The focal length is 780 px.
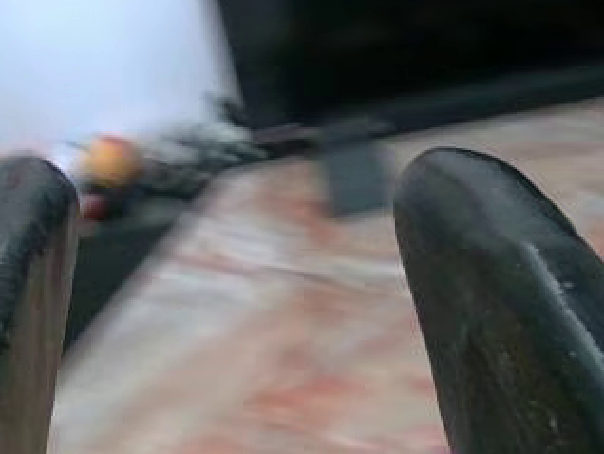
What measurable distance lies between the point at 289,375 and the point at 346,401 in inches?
1.98

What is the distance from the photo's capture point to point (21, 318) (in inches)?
2.62

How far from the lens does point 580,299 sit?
7.1cm

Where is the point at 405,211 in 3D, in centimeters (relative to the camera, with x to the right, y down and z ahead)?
(1.3, -0.2, 10.7)

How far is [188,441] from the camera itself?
0.427m

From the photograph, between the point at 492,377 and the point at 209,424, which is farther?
the point at 209,424

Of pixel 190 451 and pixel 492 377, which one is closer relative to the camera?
pixel 492 377

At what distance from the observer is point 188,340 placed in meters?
0.545

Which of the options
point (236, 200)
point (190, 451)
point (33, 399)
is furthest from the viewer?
point (236, 200)

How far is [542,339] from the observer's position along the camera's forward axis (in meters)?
0.070

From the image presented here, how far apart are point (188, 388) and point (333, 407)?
10.0 centimetres

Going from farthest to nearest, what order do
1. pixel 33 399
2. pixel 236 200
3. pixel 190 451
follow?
pixel 236 200, pixel 190 451, pixel 33 399

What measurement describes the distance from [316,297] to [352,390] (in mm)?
134

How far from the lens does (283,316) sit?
0.556m

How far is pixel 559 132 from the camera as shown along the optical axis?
880 mm

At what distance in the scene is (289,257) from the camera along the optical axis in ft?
2.179

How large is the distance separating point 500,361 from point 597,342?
0.012 m

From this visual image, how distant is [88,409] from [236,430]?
11.0cm

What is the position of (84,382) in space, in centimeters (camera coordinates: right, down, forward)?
(-14.7, 10.6, 51.6)

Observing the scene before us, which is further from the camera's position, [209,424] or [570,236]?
[209,424]

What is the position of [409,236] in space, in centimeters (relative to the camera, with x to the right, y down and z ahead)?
(1.4, 0.1, 10.7)

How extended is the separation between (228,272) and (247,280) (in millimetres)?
31

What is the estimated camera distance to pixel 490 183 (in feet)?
0.304
